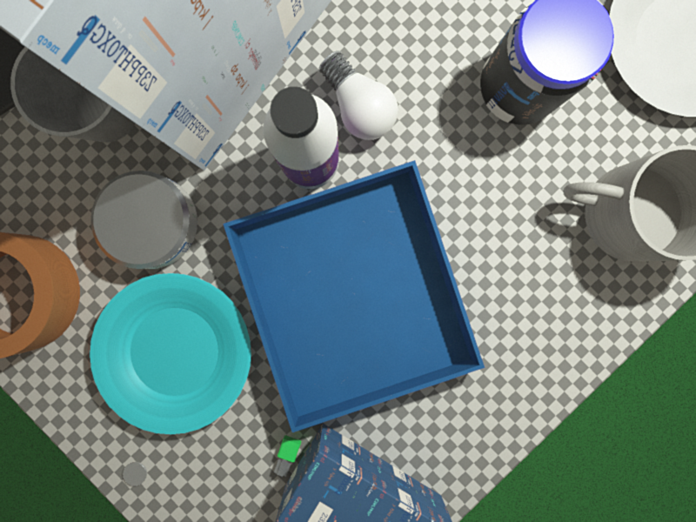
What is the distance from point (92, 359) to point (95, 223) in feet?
0.400

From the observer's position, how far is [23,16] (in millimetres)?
223

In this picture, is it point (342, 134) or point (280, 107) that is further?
point (342, 134)

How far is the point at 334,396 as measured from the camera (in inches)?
20.04

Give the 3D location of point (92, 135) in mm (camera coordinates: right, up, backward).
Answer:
(-210, 103, -459)

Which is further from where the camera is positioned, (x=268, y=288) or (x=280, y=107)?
(x=268, y=288)

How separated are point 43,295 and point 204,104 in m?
0.210

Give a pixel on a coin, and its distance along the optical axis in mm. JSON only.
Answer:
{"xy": [135, 473], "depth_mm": 508}

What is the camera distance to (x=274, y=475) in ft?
1.676

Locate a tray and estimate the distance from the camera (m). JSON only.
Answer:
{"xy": [353, 296], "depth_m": 0.510}

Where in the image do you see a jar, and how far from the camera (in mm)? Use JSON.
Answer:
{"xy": [546, 58], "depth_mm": 405}

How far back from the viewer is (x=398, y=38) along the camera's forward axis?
20.36 inches

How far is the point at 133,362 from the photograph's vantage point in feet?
1.666

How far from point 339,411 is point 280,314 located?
3.99 inches

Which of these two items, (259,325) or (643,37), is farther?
(643,37)

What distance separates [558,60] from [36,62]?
0.408 metres

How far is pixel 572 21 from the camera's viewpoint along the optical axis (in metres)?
0.405

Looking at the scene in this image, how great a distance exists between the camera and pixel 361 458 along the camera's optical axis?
1.569 ft

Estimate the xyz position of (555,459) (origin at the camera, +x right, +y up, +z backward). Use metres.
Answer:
(0.444, -0.425, -1.197)

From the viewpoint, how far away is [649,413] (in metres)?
1.199

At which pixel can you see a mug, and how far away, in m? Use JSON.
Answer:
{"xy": [652, 204], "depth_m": 0.512}
